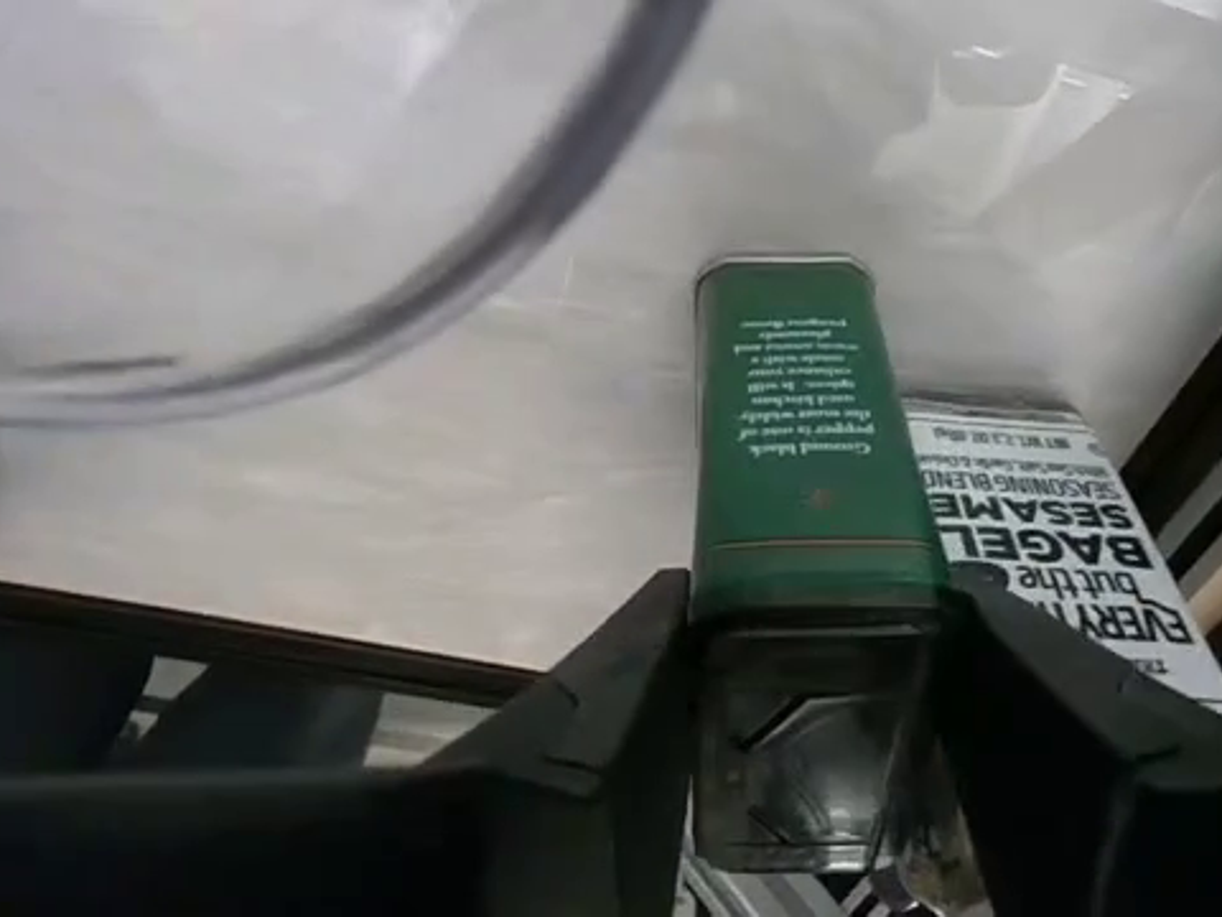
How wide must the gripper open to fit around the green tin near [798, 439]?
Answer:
Just about 2.8 centimeters.
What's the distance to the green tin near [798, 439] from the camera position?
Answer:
The depth is 10.9 centimeters.
